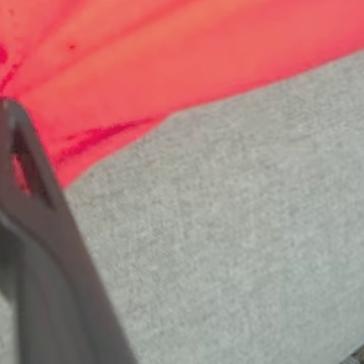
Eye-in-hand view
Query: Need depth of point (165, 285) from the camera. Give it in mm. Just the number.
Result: 177
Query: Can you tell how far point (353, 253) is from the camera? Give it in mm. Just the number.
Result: 247
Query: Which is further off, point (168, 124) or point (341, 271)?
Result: point (341, 271)
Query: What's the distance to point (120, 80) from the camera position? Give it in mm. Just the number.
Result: 155
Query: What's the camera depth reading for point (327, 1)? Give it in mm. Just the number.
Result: 212
